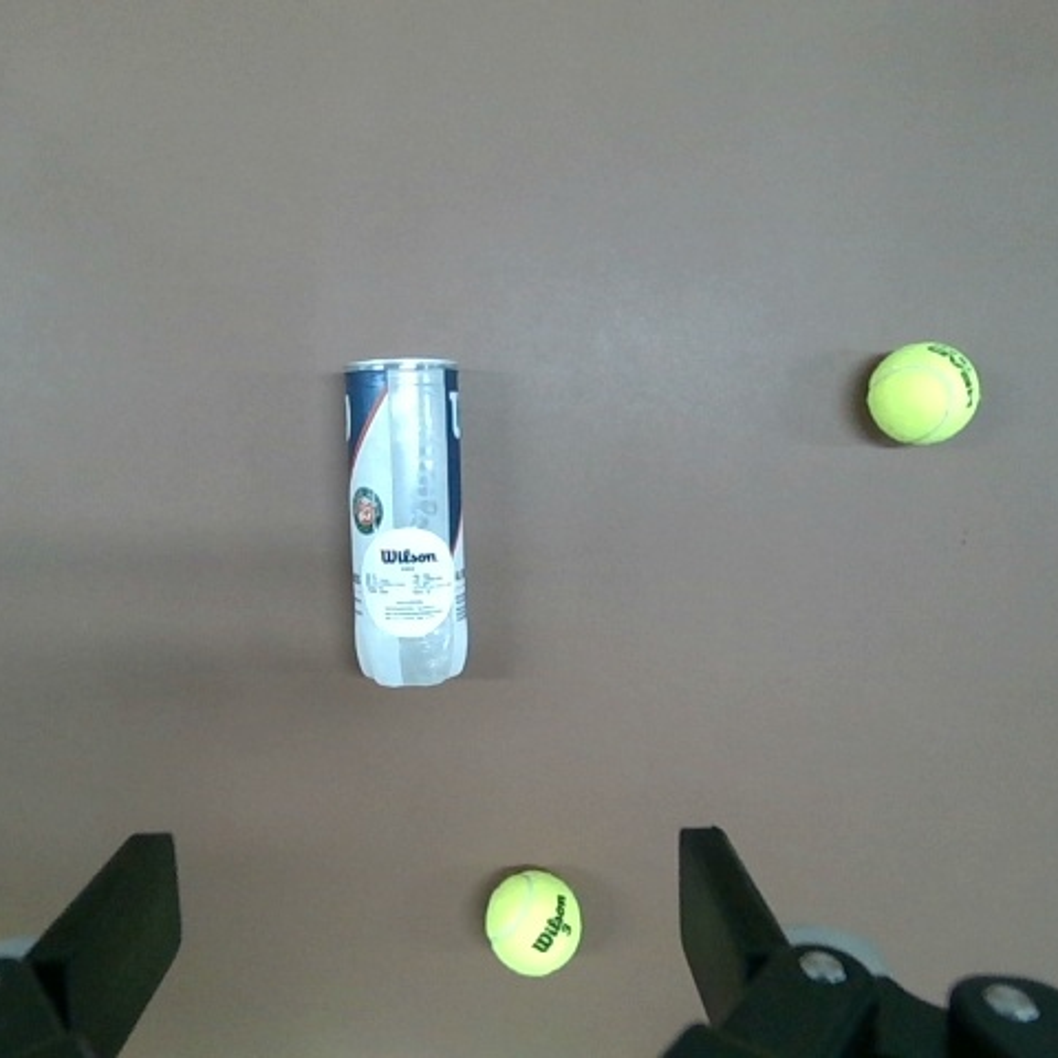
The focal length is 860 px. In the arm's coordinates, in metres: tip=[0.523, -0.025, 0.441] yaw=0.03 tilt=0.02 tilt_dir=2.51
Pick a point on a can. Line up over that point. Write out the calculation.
Can: at (400, 402)
Going straight down, the gripper lands at: (473, 551)
Error right in the image ≈ -0.042 m
Error up in the image ≈ 0.102 m
Image right, in the arm's axes = (cos(yaw), sin(yaw)) = (cos(0.03), sin(0.03)) = (1.000, 0.030)
Image up, in the arm's axes = (-sin(yaw), cos(yaw)) = (-0.030, 1.000)
Move = error right × image right + error up × image up = -0.042 × (1.000, 0.030) + 0.102 × (-0.030, 1.000) = (-0.045, 0.101) m
Goal = tip + move = (0.523, -0.025) + (-0.045, 0.101) = (0.478, 0.076) m
Distance to move = √((-0.045)² + 0.101²) = 0.111 m
Already lined up (within 0.02 m)? 0.111 ≥ 0.02, so no
